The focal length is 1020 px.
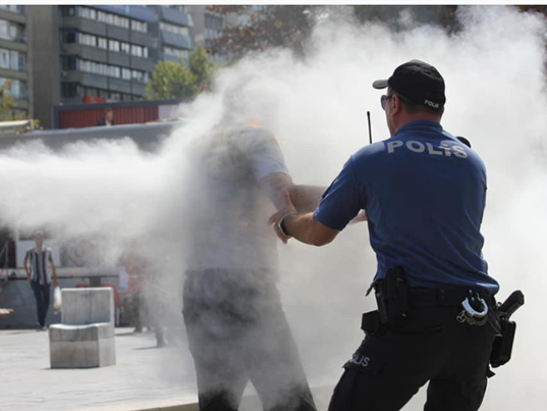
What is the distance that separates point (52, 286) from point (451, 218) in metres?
14.0

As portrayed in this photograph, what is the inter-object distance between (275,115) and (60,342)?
16.0ft

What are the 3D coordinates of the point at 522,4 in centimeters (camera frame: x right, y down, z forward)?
(297, -240, 1212)

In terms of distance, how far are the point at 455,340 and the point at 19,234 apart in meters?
13.0

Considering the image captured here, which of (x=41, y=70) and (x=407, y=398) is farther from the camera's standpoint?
(x=41, y=70)

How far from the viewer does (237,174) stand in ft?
14.6

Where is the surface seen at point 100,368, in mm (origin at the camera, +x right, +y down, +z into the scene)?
(-1563, 1471, 9207)

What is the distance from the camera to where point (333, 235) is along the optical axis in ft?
11.7

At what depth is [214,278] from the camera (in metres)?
4.49

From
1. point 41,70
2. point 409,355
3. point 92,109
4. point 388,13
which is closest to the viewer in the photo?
point 409,355

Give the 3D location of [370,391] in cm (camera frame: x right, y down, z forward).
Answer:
(31, 60, 328)

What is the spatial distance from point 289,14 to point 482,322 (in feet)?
47.2

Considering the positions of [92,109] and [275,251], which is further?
[92,109]

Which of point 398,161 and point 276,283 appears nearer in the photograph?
point 398,161

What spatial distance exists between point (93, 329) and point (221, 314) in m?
5.07

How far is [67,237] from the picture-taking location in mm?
7130

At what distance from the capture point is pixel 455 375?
340 cm

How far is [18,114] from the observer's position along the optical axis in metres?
70.9

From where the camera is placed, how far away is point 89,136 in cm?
1298

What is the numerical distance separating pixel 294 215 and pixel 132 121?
20.3 meters

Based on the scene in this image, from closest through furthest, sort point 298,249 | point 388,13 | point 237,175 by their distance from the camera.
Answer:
point 237,175, point 298,249, point 388,13

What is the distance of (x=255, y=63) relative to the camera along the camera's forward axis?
572 centimetres

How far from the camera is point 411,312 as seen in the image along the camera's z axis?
3341 mm
